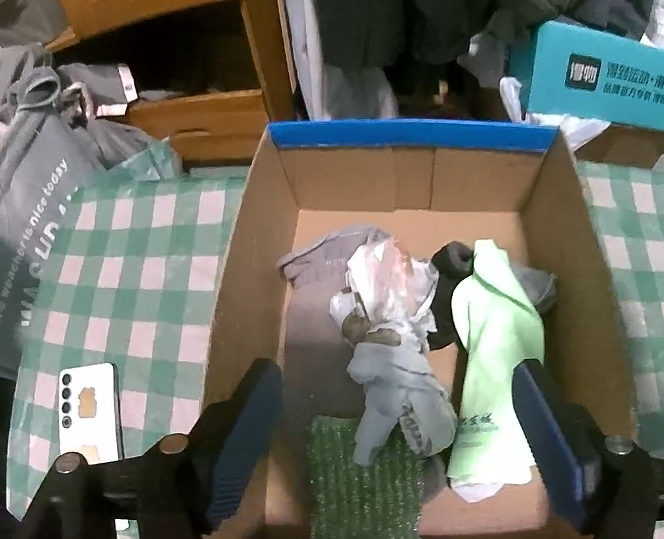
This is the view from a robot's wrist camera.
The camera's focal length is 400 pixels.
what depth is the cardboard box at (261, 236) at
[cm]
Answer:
29.2 cm
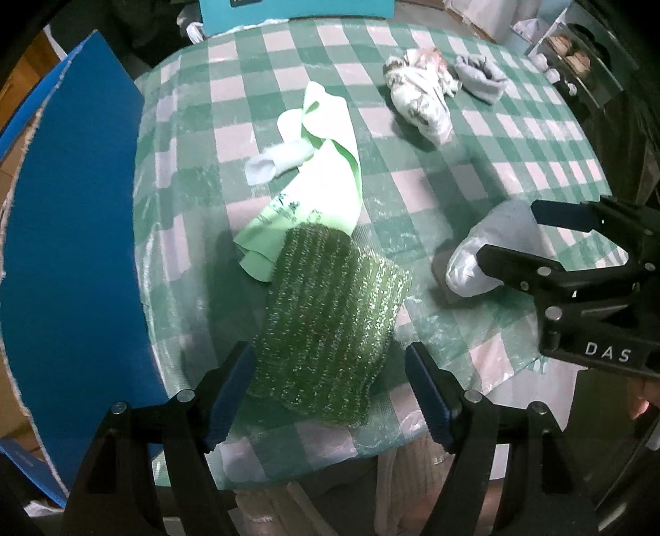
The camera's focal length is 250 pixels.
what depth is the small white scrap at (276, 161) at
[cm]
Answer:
14.8 cm
